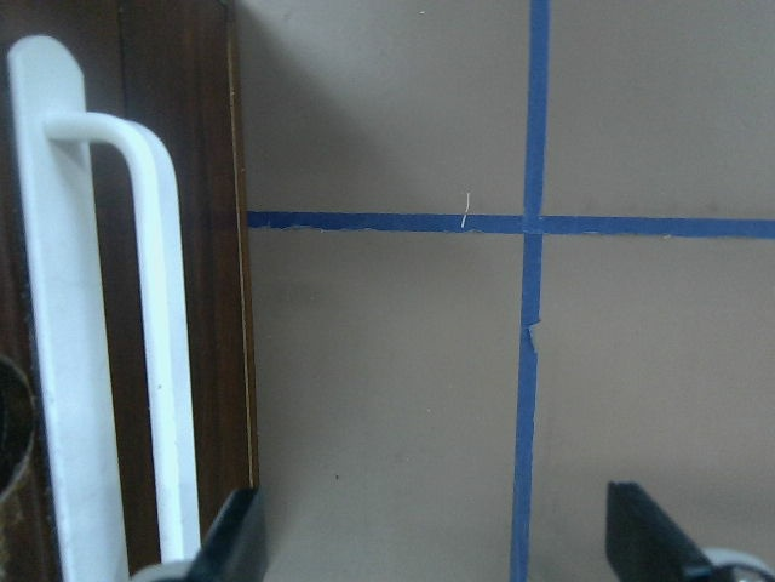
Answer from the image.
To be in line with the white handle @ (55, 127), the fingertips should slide 10.7 centimeters to the left.
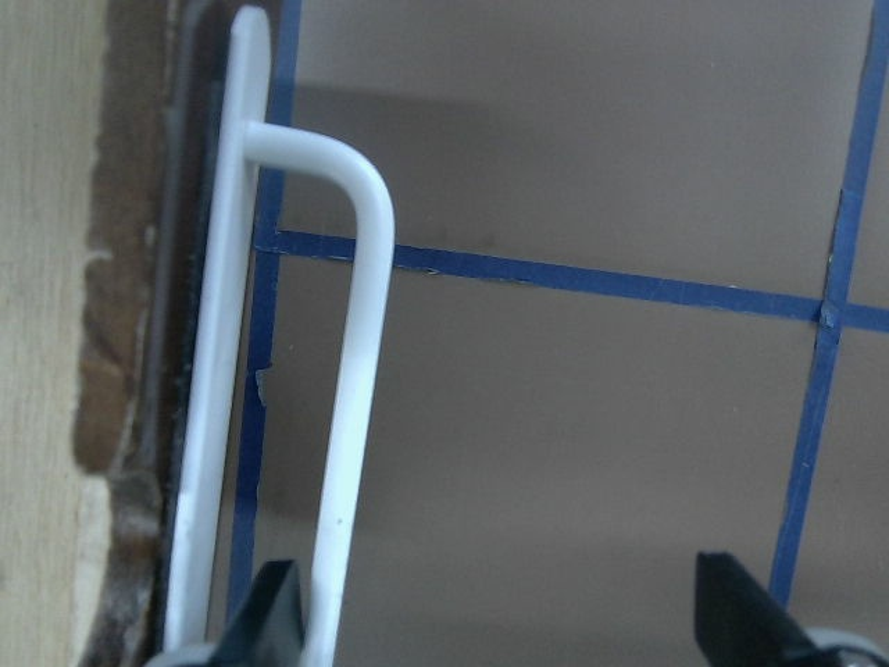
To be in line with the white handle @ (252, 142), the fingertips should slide 4.9 centimeters to the left.
